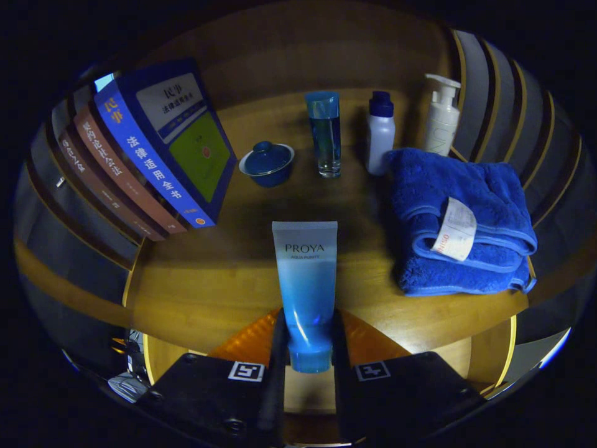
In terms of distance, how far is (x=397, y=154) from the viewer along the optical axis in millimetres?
187

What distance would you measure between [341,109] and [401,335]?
0.342m

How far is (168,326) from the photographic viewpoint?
177mm

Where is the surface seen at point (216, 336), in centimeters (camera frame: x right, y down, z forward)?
(-8.7, 13.1, 16.7)

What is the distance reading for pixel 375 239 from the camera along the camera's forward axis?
0.207m

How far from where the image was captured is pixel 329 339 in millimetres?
111

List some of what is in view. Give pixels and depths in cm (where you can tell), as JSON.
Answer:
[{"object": "white pump bottle", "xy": [441, 118], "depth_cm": 17.1}, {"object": "wooden bench", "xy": [207, 292], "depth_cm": 20.2}, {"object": "dark cap", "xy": [381, 104], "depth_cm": 17.5}, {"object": "folded blue towel", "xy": [459, 218], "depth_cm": 11.9}, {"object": "tall clear blue bottle", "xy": [325, 134]}, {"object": "small blue lidded bowl", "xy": [267, 163], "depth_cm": 24.5}]

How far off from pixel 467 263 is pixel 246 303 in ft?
0.680

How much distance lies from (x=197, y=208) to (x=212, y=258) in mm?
73

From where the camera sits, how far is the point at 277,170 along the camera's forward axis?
0.246 meters

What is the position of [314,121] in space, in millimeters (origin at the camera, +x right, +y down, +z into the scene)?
(16, -130, 199)

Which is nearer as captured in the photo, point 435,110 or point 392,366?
point 392,366

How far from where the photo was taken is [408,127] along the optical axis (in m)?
0.277

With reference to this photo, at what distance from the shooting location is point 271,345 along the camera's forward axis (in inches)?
3.39

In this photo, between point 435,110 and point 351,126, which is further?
point 351,126

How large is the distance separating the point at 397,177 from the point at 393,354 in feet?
0.531

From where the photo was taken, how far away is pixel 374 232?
0.214 m

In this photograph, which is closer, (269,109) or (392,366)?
(392,366)
